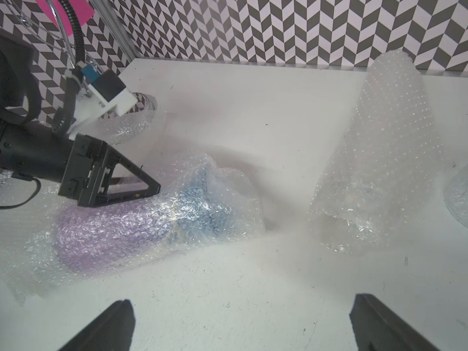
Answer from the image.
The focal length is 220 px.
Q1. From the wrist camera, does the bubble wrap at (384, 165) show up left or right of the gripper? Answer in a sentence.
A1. In the photo, the bubble wrap at (384, 165) is found to the right of the gripper.

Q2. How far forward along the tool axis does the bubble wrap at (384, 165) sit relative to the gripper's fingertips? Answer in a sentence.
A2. The gripper's remaining advance to be level with the bubble wrap at (384, 165) is 157 millimeters.

